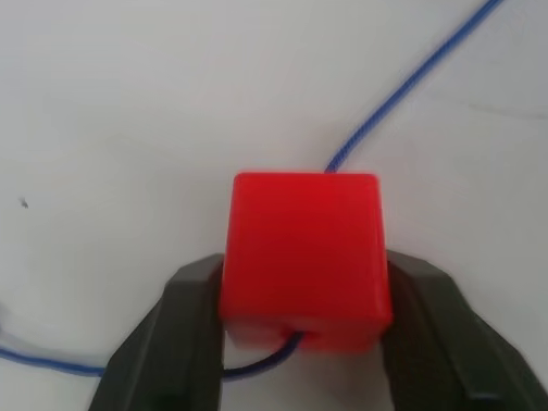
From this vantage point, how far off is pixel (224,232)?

Roughly 113 mm from the viewpoint.

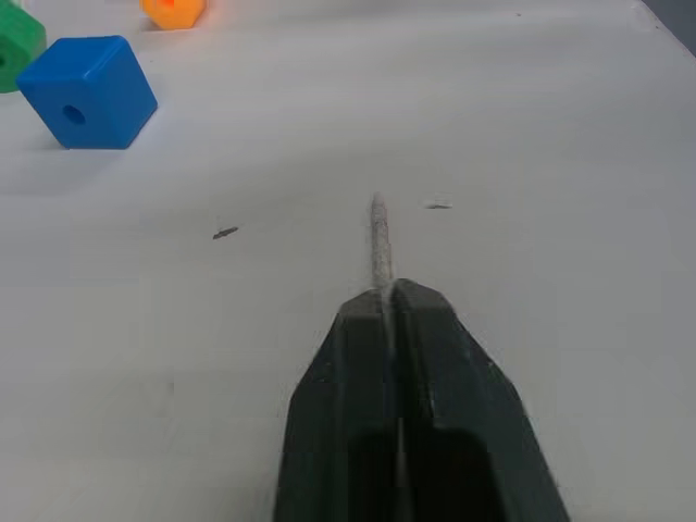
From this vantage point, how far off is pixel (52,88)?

Roughly 141 mm from the viewpoint.

